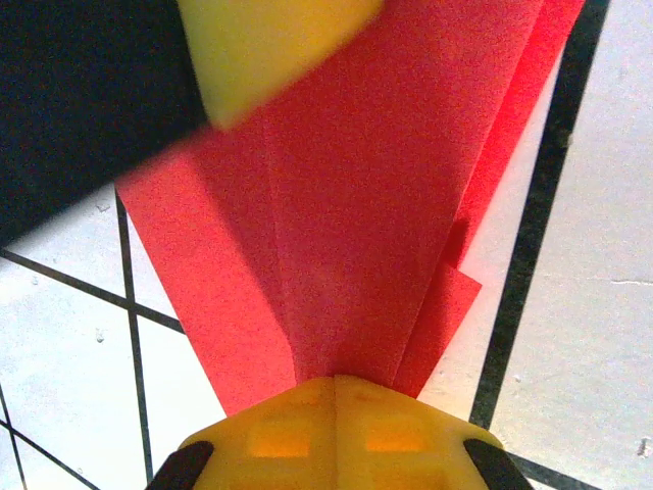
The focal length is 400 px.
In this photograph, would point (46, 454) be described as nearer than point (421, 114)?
No

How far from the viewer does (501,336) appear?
0.072 m

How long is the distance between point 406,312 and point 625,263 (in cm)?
3.6

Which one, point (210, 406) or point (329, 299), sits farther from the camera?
point (210, 406)

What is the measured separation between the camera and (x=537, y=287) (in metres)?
0.067

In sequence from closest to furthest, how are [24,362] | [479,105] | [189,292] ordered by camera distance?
1. [479,105]
2. [189,292]
3. [24,362]

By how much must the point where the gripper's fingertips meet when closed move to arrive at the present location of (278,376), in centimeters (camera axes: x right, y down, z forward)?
(-1.4, -0.3, 0.6)

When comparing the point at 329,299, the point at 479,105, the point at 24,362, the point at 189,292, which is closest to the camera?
the point at 479,105

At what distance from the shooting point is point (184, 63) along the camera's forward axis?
0.119ft

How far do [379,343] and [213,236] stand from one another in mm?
46

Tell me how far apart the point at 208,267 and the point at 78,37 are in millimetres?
71

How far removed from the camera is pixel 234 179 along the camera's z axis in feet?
0.293

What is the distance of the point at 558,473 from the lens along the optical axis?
0.075 m

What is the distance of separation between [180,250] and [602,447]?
0.098 metres

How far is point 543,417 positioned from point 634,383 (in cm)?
1.6

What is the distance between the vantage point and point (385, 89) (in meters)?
0.064

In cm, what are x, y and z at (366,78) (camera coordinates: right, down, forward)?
(0.7, -2.8, 6.5)

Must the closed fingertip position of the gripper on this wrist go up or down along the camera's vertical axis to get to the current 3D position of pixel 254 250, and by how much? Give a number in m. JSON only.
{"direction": "up", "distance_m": 0.034}

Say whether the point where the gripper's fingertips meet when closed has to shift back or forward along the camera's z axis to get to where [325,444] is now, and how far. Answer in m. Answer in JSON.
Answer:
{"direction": "back", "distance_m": 0.031}

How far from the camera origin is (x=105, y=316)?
0.129 m

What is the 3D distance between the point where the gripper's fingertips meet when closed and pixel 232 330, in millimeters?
31

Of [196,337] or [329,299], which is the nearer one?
[329,299]

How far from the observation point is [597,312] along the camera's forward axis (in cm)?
6.4

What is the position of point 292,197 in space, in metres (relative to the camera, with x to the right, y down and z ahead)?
(-0.007, -0.010, 0.079)

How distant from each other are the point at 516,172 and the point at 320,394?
0.054 m

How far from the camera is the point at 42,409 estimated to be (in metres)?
0.173

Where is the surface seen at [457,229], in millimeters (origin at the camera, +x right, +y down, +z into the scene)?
(23, -3, 69)
